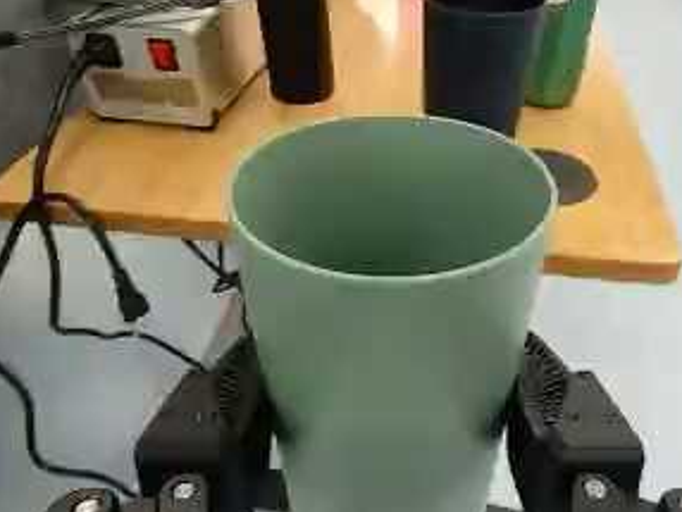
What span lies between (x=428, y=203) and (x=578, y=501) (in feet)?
0.29

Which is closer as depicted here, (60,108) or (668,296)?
(60,108)

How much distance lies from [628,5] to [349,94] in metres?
2.87

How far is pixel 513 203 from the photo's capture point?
0.486ft

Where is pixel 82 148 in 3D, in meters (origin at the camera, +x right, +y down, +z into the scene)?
(-0.254, -0.107, 0.590)

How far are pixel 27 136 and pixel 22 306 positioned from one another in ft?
0.59

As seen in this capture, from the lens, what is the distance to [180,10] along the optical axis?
22.34 inches

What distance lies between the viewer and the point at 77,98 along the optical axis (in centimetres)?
65.1

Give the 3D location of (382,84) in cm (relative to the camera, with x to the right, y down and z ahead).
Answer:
(5.1, -20.6, 67.4)

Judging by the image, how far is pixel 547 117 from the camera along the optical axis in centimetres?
59.8

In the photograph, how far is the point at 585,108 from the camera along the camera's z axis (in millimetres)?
612

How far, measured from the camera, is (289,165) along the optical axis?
0.16 metres

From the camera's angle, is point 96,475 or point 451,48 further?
point 96,475

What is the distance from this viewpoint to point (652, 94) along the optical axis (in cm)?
209.9

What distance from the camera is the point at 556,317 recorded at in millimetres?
1283

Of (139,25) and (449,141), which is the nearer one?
(449,141)

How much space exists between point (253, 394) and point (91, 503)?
4.6 cm
